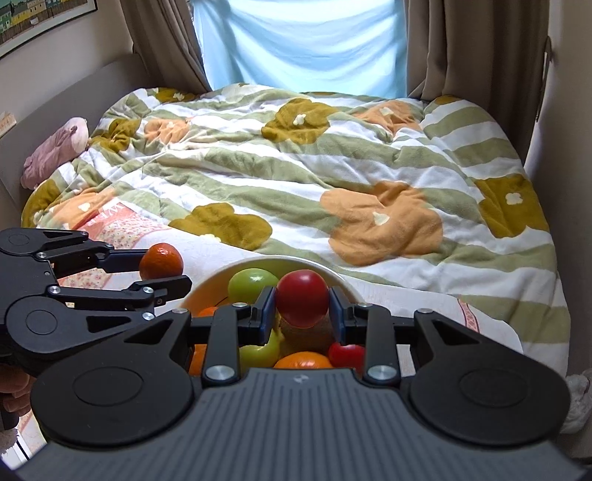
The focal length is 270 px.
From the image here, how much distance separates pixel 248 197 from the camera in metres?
0.689

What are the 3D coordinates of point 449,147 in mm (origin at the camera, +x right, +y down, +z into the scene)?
(482, -259, 770)

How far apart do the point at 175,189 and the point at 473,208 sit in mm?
831

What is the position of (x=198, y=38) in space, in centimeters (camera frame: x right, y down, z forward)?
(-58.3, -109.5, 124.7)

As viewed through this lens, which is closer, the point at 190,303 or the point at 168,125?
the point at 190,303

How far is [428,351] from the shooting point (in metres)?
0.068

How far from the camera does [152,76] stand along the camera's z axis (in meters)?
1.356

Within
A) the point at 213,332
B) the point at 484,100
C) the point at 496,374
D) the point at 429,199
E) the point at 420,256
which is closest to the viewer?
the point at 496,374

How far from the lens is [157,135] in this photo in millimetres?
986

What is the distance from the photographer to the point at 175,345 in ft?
0.229

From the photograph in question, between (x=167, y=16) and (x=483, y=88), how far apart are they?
5.149 feet

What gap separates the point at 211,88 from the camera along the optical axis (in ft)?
4.754

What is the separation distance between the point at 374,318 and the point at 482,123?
912mm

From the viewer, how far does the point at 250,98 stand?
107.7cm

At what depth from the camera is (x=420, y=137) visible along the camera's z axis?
78.3 centimetres

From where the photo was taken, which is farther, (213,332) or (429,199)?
(429,199)

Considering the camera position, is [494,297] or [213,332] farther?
[494,297]

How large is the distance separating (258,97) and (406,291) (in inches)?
39.74

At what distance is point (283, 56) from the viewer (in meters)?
1.254

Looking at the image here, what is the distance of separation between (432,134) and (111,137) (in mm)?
1334

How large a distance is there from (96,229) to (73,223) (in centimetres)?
48.2

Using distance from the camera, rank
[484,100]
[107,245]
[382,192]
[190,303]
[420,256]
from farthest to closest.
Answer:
[484,100], [382,192], [420,256], [190,303], [107,245]

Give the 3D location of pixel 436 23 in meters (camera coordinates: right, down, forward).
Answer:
(0.478, -0.715, 0.676)
